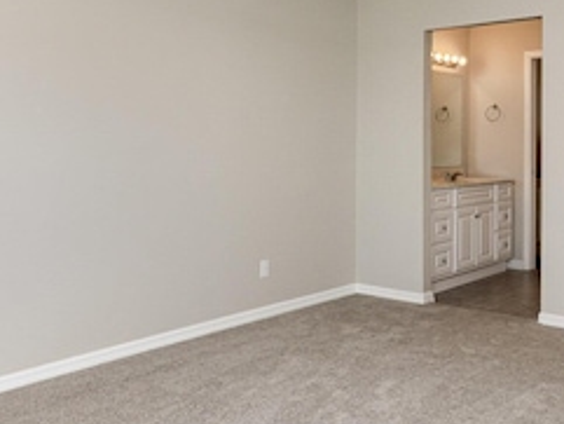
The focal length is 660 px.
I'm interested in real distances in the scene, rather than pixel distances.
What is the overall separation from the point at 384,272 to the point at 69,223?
265 cm

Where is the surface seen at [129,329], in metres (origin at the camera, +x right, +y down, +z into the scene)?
(-0.87, 0.66, 4.05)

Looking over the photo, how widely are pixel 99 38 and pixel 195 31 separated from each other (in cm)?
69

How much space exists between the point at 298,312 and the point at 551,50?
8.50ft

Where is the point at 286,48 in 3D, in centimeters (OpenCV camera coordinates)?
(5, -124, 485)

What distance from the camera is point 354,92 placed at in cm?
546

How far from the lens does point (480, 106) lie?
21.9ft

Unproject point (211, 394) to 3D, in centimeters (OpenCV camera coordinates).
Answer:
(-33, 87, 339)

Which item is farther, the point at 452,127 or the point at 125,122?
the point at 452,127

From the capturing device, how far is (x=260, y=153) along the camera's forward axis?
4.74m

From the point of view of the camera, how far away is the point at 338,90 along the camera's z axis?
531 cm

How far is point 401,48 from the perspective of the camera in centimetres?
517

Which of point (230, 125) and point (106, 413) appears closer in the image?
point (106, 413)

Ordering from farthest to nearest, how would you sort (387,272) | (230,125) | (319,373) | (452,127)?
(452,127) → (387,272) → (230,125) → (319,373)

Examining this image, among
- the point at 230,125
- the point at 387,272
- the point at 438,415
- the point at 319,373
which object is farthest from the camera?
the point at 387,272

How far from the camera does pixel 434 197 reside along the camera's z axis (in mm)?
5351

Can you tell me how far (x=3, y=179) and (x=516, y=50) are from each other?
16.1ft

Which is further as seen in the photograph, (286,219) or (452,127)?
(452,127)

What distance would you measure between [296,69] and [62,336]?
246 centimetres

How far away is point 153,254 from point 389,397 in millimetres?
1677

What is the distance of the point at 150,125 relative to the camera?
406cm

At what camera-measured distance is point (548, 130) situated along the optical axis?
4.43m

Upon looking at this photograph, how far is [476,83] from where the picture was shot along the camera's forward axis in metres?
6.69
